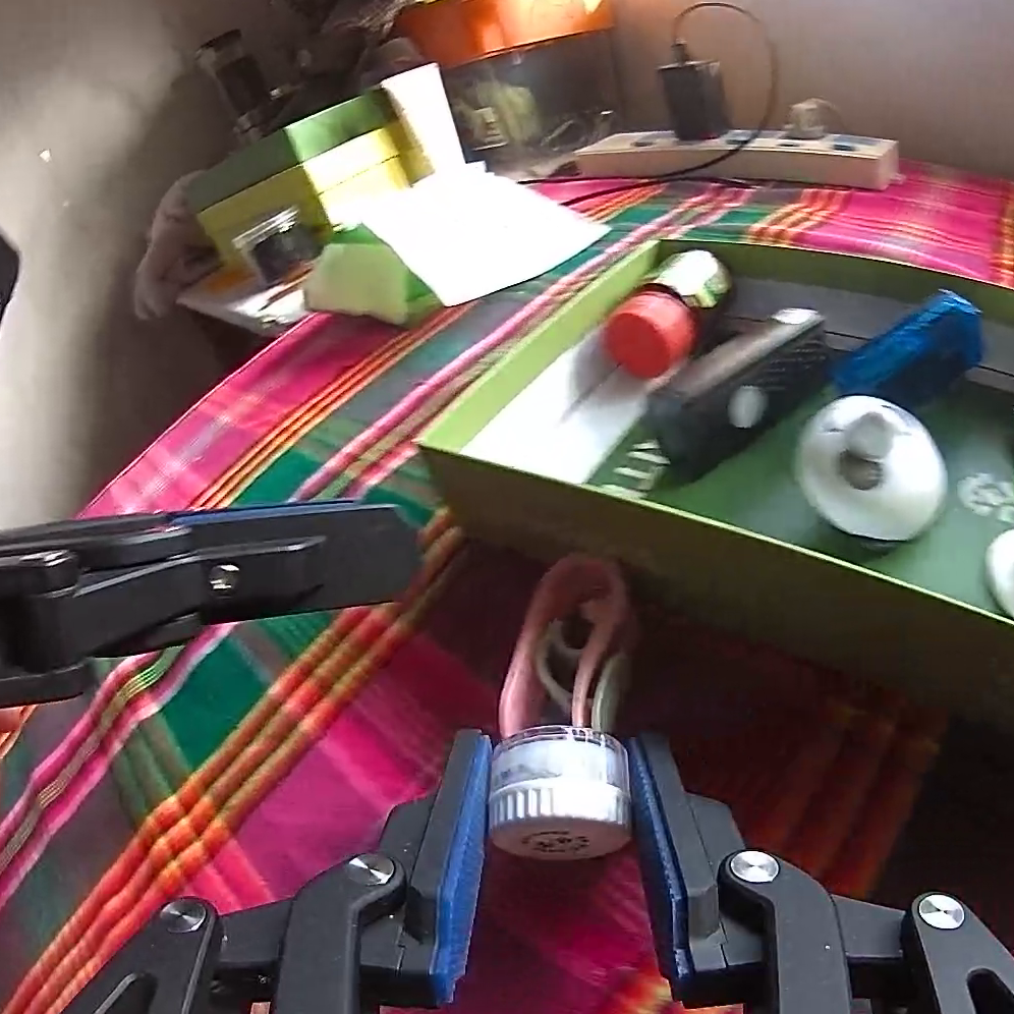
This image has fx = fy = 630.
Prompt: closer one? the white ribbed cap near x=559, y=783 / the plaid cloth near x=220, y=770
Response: The white ribbed cap

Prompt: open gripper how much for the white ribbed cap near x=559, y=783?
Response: ~0.024 m

